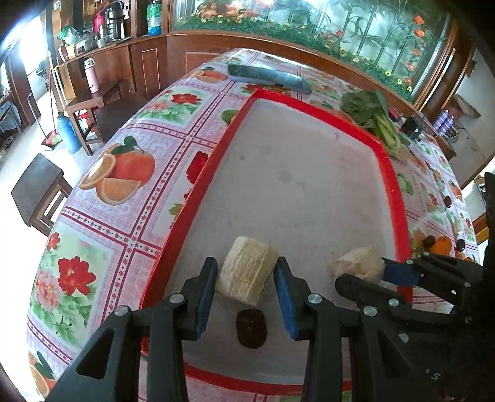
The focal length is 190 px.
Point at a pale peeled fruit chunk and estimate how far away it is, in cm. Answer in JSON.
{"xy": [250, 263], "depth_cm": 10.4}
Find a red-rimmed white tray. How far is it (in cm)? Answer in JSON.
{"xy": [294, 177], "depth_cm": 18.3}
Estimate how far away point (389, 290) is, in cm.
8.7
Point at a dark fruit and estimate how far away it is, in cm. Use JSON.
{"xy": [250, 321], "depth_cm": 11.0}
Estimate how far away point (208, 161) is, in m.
0.140
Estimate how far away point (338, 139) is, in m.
0.236
